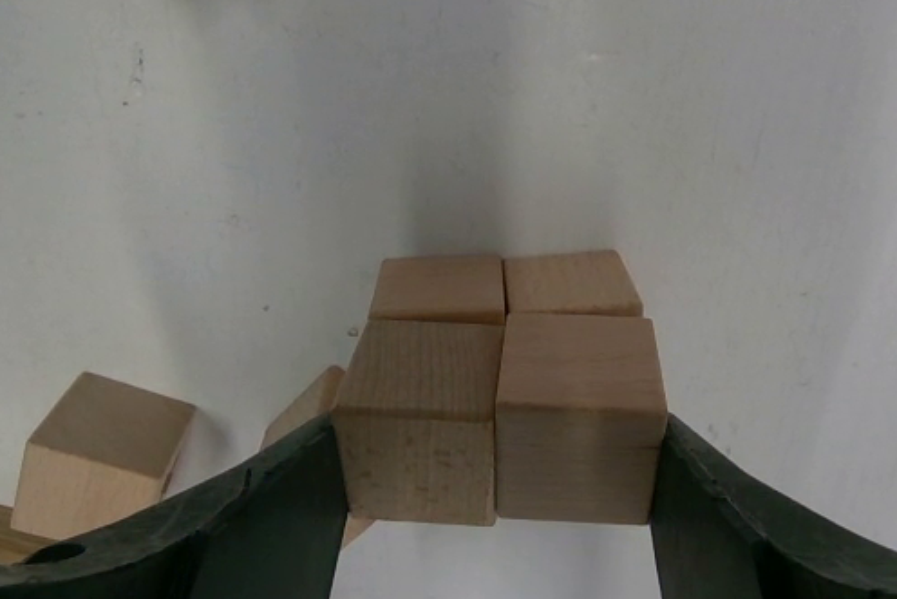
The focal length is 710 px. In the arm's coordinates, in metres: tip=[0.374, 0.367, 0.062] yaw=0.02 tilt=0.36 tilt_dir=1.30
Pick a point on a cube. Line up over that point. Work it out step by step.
Cube: at (579, 384)
Going straight down, the gripper lands at: (499, 423)
Error right in the picture ≈ 0.015 m
Error up in the picture ≈ 0.017 m
Picture right, in the arm's axes = (cos(yaw), sin(yaw)) = (cos(0.02), sin(0.02)) = (1.000, 0.020)
Picture up, in the arm's axes = (-sin(yaw), cos(yaw)) = (-0.020, 1.000)
Move = error right * picture right + error up * picture up = 0.015 * (1.000, 0.020) + 0.017 * (-0.020, 1.000) = (0.015, 0.017) m
New position = tip + move = (0.374, 0.367) + (0.015, 0.017) = (0.389, 0.384) m
Length of the move = sqrt(0.015^2 + 0.017^2) = 0.023 m
Lined up before moving (within 0.02 m)? 0.023 >= 0.02, so no
